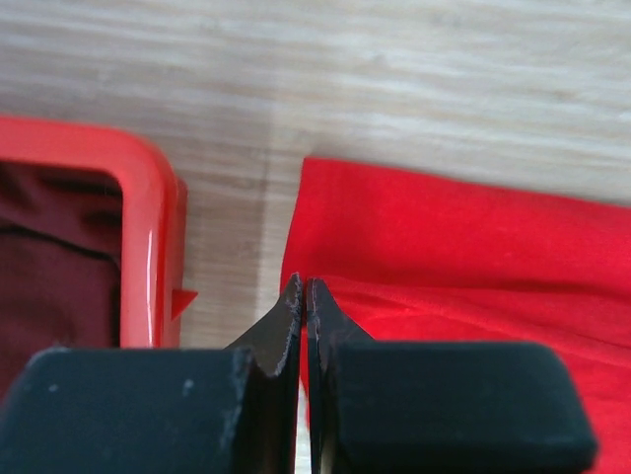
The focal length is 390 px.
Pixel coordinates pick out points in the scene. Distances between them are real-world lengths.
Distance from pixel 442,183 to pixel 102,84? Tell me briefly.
Around 0.179 meters.

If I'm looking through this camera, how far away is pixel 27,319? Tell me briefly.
Depth: 0.164 meters.

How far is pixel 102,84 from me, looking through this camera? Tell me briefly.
0.193 meters from the camera.

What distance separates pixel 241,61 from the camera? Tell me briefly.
Depth: 0.190 meters.

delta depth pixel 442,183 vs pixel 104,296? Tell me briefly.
0.030 meters, approximately.

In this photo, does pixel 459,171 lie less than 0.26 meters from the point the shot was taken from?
Yes.

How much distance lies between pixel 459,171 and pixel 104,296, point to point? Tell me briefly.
0.178 meters or so.

